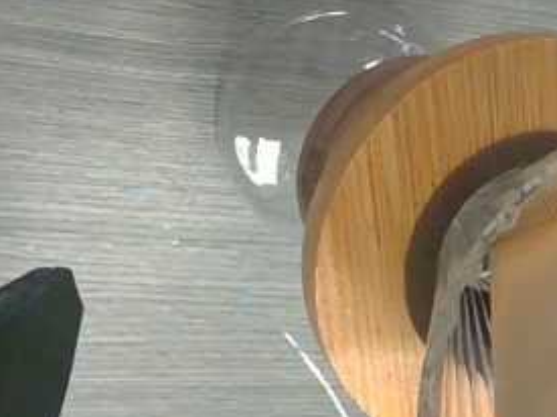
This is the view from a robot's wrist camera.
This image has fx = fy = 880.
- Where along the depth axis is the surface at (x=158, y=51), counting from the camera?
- 303 mm
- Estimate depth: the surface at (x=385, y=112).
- 175 mm
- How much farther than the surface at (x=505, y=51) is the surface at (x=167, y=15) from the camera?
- 125 mm
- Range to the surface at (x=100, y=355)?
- 332 mm
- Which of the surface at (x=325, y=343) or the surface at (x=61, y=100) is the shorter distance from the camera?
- The surface at (x=325, y=343)
